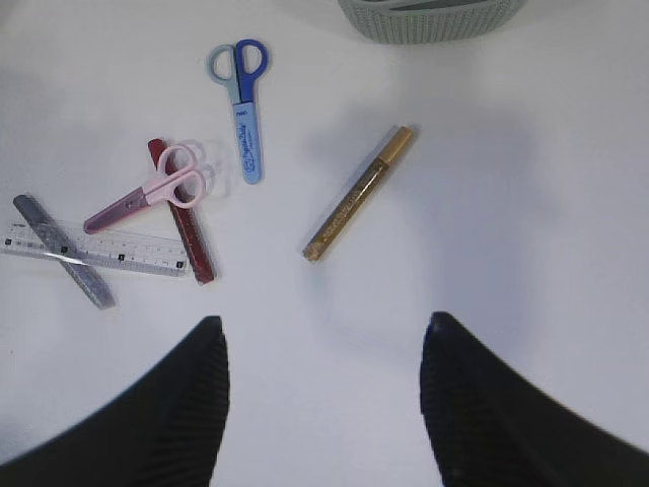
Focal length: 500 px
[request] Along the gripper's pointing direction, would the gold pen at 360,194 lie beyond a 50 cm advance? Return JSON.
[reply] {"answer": false}
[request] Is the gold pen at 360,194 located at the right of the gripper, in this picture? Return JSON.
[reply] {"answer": true}
